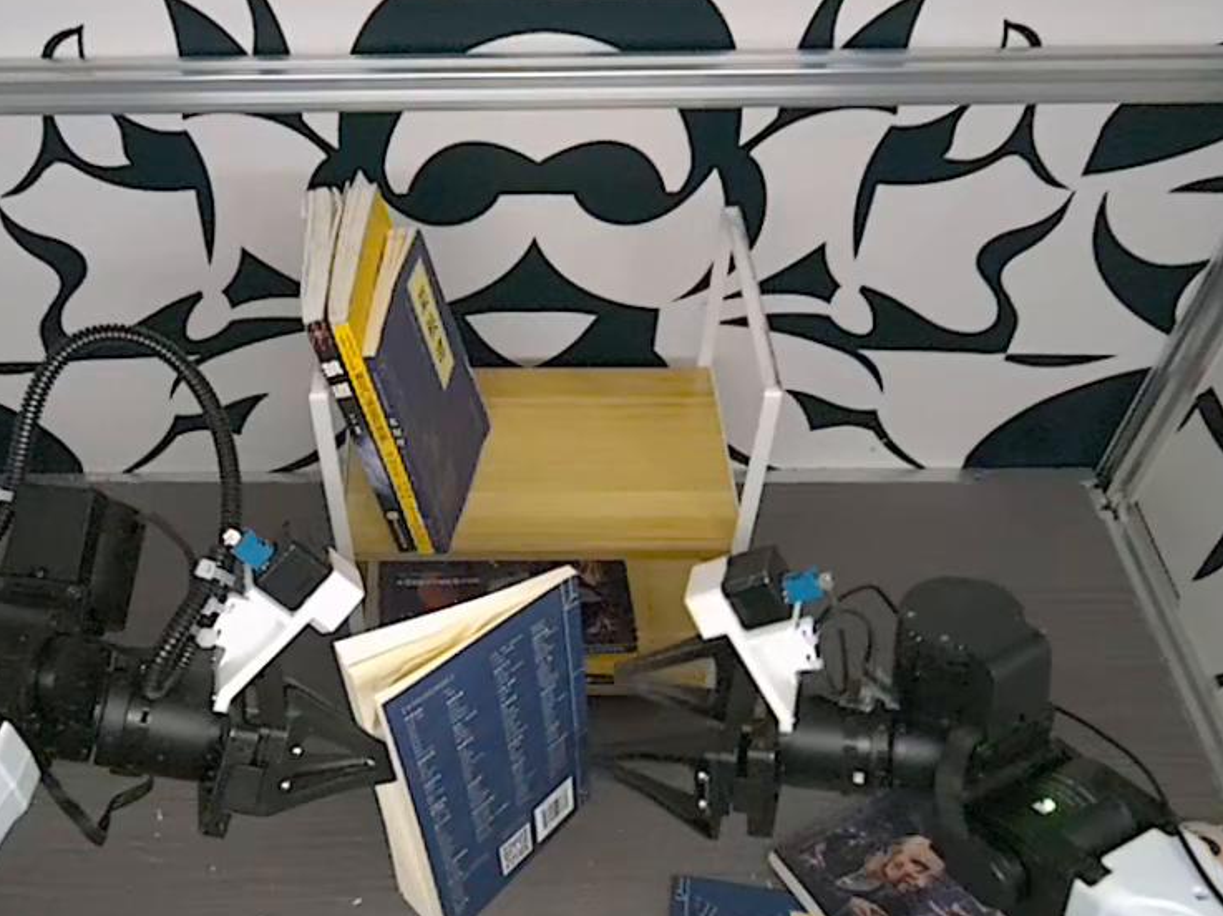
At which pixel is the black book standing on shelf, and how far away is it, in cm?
(329, 352), 76.4 cm
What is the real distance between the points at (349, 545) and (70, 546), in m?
0.319
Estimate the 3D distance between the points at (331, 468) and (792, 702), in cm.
34.5
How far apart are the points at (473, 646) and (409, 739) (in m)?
0.056
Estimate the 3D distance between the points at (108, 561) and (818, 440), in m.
0.835
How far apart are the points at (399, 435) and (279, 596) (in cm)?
24.2
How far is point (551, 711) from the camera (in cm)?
69.5
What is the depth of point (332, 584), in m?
0.601
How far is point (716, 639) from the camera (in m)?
0.634
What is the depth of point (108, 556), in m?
0.614
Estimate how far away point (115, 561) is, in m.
0.617
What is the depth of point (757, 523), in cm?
88.5
